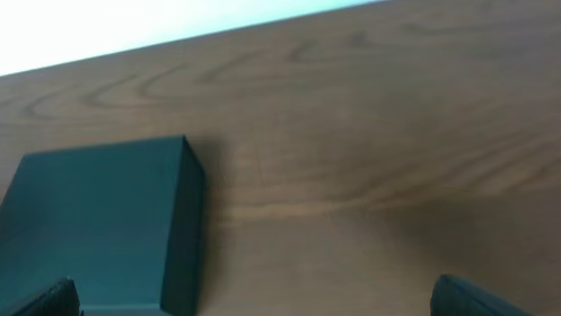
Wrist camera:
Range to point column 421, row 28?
I'd say 21.7 inches.
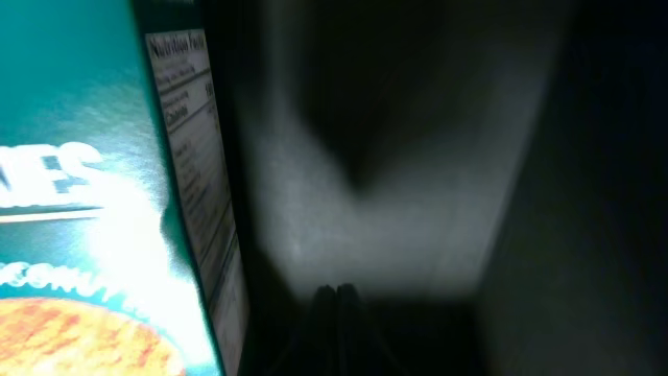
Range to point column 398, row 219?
I'd say 5.0 inches.
